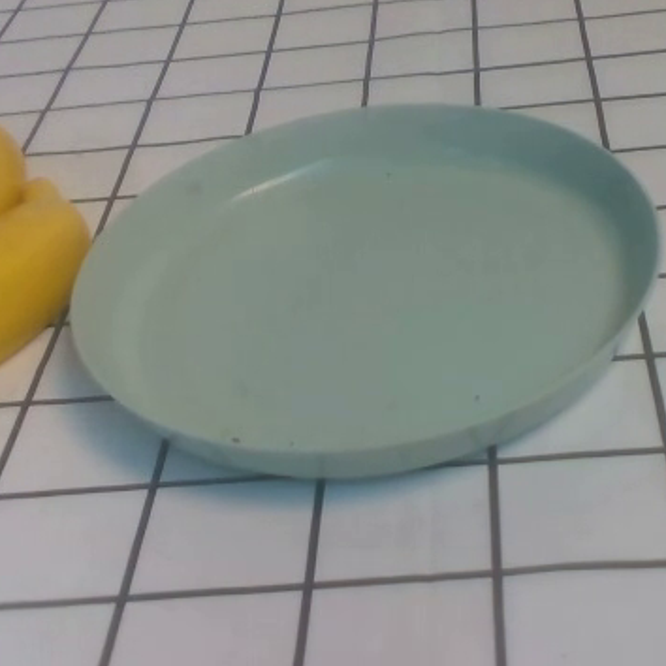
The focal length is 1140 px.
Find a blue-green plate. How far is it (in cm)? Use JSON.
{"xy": [367, 281], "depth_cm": 38.9}
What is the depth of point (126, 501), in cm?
32.5
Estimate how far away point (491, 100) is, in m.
0.490
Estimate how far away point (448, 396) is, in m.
0.340
